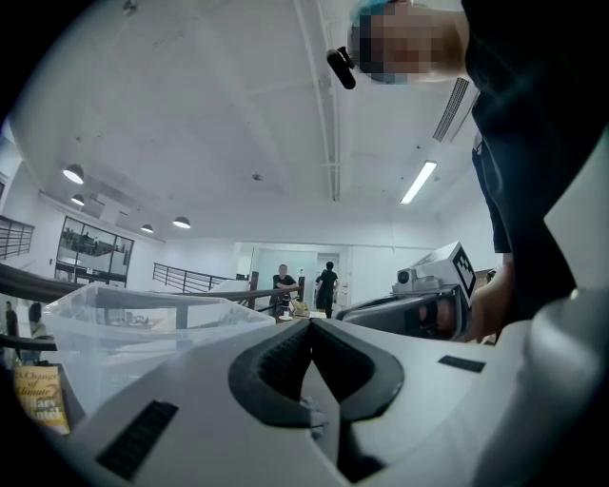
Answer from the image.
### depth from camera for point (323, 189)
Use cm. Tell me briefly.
Point (323, 189) has a depth from the camera of 368 centimeters.

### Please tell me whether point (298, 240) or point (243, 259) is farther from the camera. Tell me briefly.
Of the pair point (298, 240) and point (243, 259), the one farther out is point (243, 259).

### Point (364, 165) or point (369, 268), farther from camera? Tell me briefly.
Ranking point (364, 165) and point (369, 268) by depth, the farther comes out as point (369, 268).

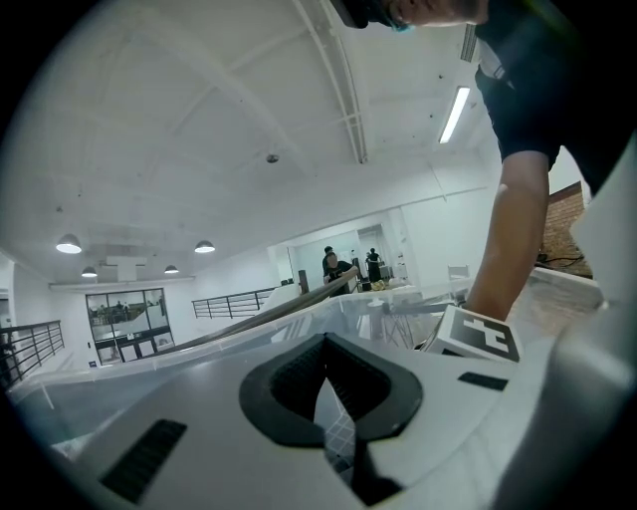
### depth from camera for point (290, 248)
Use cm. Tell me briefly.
Point (290, 248) has a depth from the camera of 540 centimeters.

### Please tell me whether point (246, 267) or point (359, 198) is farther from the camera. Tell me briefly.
Of the pair point (246, 267) and point (359, 198), the one farther out is point (246, 267).

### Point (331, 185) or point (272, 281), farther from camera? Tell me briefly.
Ranking point (331, 185) and point (272, 281) by depth, the farther comes out as point (272, 281).

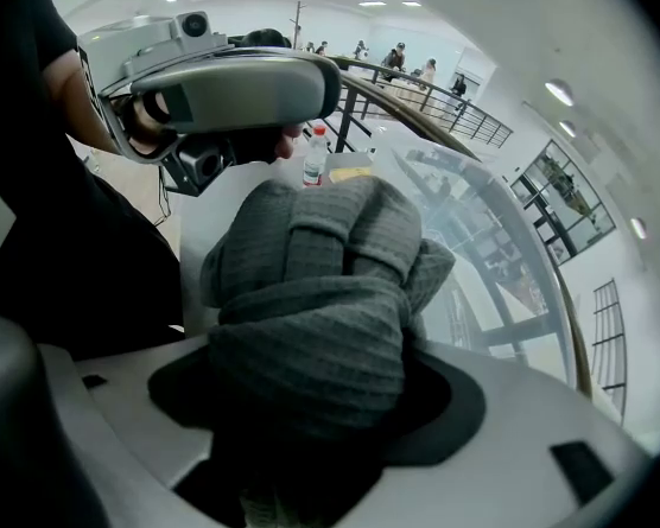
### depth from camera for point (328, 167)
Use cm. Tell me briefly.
Point (328, 167) has a depth from the camera of 65 centimeters.

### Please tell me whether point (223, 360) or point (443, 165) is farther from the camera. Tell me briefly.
Of the pair point (223, 360) and point (443, 165), the one farther out is point (443, 165).

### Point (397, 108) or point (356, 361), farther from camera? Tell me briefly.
Ranking point (397, 108) and point (356, 361) by depth, the farther comes out as point (397, 108).

